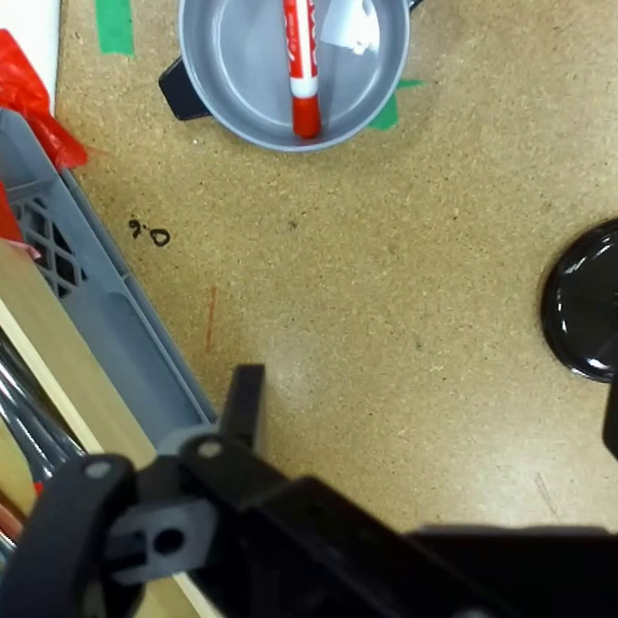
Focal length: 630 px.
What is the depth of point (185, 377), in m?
0.478
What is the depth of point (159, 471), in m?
0.116
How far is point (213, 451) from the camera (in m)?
0.113
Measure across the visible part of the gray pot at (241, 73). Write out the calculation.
True size ≈ 13.8 cm
Opposite edges: (161, 76), (401, 76)
Apparent size = 401 - 161 = 240 px
